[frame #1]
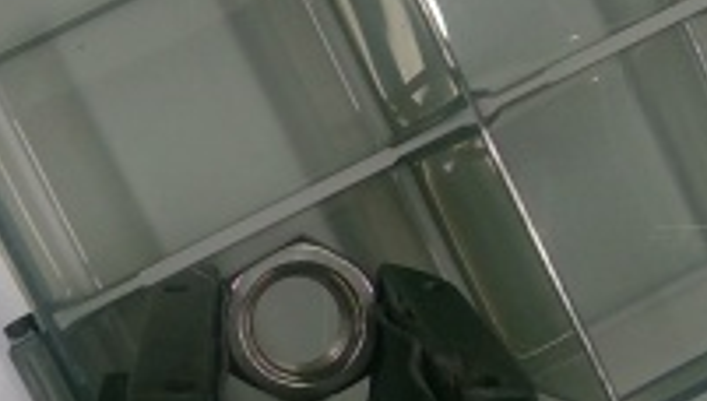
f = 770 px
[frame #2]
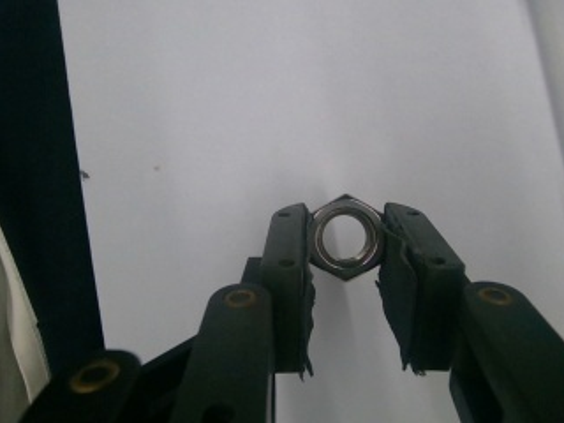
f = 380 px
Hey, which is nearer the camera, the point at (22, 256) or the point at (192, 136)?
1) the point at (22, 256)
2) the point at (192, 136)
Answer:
2
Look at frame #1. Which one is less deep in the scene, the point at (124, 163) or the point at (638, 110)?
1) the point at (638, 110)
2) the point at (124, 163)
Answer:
2
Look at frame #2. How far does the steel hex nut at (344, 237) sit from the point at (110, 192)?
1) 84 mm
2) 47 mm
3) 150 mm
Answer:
1
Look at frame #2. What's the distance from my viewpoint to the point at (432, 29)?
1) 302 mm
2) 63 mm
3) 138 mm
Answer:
3
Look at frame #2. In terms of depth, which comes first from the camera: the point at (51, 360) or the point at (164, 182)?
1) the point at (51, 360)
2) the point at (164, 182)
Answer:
2
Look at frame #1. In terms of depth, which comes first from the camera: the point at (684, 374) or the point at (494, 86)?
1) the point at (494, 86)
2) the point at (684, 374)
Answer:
2
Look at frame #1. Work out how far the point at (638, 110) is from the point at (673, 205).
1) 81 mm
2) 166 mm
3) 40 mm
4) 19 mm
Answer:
4
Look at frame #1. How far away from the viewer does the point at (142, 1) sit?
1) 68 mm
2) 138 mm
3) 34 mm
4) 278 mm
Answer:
2
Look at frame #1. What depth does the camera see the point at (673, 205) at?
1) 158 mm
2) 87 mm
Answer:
1
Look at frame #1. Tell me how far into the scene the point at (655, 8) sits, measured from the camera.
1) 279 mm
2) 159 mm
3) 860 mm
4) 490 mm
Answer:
2
